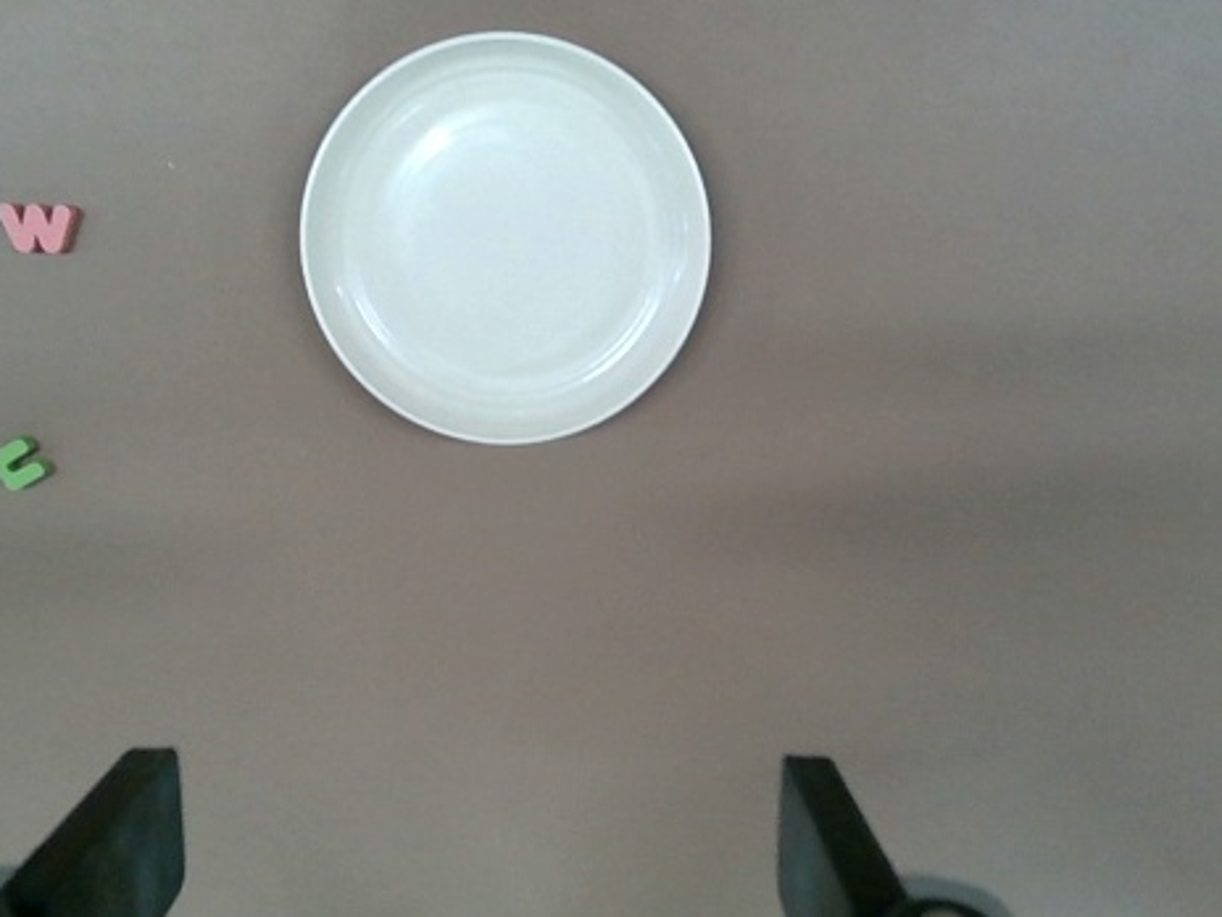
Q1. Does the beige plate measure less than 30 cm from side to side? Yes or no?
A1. Yes

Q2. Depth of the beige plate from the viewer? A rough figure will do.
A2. It's about 51 cm away.

